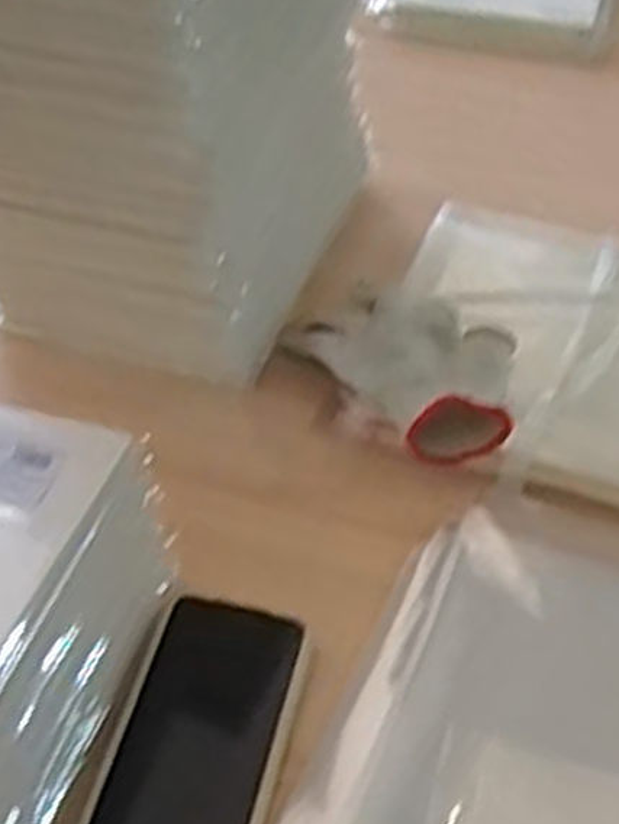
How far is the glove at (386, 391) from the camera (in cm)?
74.0
